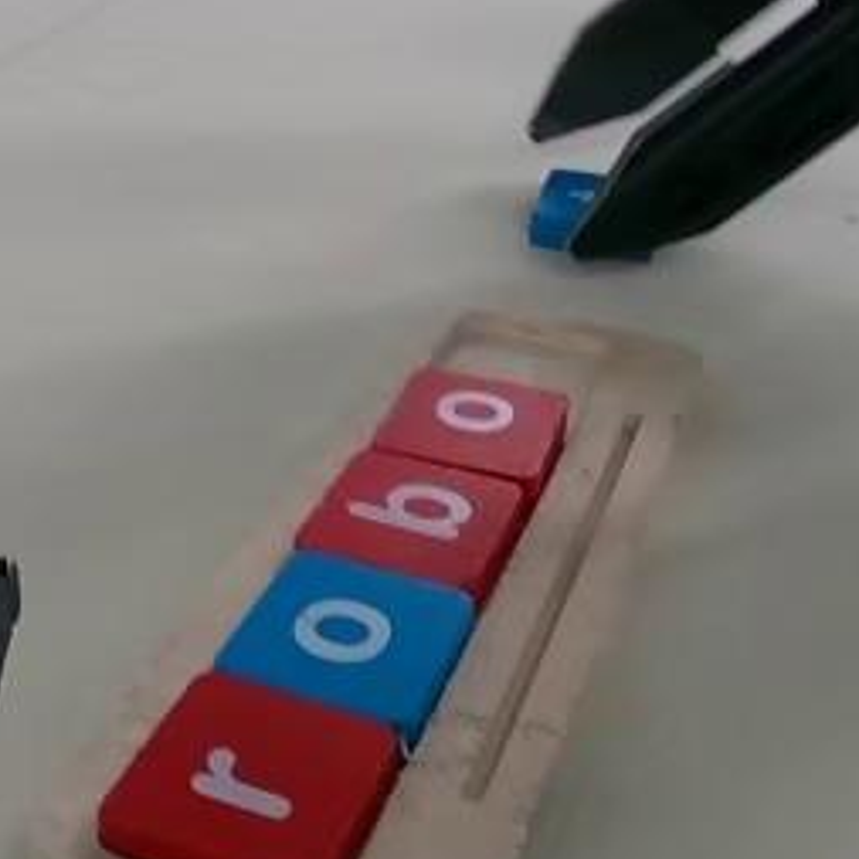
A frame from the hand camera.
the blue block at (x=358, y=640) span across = 31 mm
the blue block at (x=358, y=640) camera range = 197 mm
